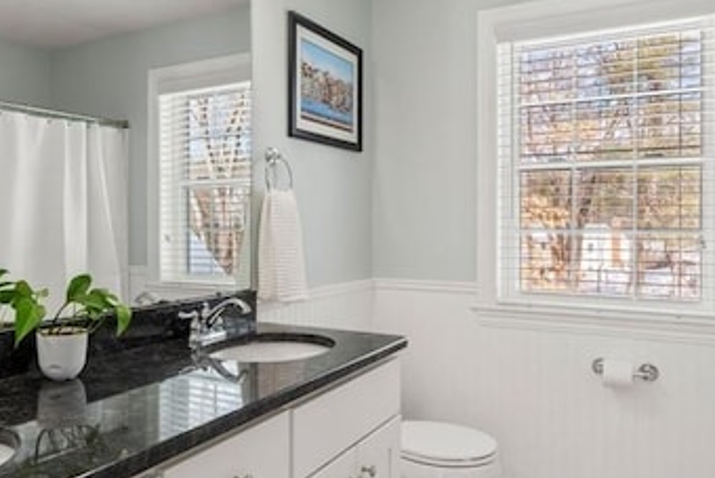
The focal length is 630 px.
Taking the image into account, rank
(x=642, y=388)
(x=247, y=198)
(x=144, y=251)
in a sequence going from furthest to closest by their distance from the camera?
(x=642, y=388) > (x=247, y=198) > (x=144, y=251)

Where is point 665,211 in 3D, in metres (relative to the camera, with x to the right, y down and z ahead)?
(1.17, -0.11, 2.56)

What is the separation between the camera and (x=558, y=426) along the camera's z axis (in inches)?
107

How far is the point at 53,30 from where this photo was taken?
1457 millimetres

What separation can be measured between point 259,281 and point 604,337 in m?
1.41

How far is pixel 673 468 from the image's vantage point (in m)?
2.55

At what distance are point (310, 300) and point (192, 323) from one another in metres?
0.73

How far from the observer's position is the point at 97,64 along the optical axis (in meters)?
1.55

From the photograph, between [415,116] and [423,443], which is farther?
[415,116]

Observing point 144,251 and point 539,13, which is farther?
point 539,13

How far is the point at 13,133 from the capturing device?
136cm

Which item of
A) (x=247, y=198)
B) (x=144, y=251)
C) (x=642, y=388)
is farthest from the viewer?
(x=642, y=388)

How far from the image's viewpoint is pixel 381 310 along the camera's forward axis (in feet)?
9.98

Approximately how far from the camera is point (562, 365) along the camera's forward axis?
270 cm

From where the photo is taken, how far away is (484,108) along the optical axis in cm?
279

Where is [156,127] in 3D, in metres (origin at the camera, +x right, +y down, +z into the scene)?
(-0.59, -0.32, 1.77)

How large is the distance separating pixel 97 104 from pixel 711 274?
2.25 m

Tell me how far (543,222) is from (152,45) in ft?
5.81

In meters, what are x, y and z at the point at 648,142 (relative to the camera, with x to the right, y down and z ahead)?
(1.12, -0.38, 2.58)

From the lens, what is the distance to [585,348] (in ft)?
8.75

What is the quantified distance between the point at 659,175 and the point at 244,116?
1.62m

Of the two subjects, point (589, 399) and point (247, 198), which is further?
point (589, 399)

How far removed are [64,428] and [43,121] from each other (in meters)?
0.78
